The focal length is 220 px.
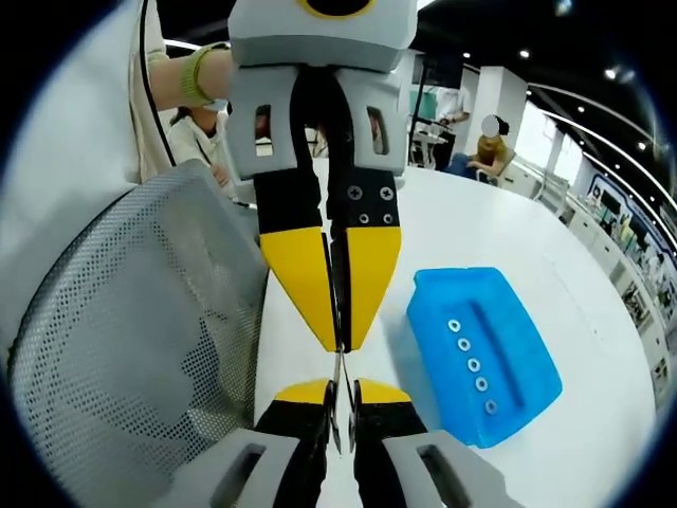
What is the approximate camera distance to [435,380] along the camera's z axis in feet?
0.54

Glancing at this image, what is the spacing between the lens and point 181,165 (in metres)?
0.15

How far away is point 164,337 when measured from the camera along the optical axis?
15.1 centimetres

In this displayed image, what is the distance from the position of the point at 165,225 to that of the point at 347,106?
18.5 cm

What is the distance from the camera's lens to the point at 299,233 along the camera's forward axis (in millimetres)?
71

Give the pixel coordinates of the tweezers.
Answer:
(334, 413)

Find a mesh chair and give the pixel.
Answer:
(128, 360)

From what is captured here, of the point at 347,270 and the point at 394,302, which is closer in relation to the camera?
the point at 347,270

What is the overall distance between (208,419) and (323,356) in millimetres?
124

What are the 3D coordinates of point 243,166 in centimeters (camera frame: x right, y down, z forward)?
(-3.4, -3.6, 6.6)

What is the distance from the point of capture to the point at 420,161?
6.699 ft

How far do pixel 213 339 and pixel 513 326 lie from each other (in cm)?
31.2

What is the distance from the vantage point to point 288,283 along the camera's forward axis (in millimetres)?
71

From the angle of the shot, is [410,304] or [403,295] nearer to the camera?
[410,304]

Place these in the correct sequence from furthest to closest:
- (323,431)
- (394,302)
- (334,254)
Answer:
1. (394,302)
2. (334,254)
3. (323,431)

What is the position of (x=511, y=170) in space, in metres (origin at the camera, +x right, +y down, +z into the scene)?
(2.430, -1.422, 2.280)

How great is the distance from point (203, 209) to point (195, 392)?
6.82 inches

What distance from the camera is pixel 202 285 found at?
0.637 ft

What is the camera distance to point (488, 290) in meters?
0.22
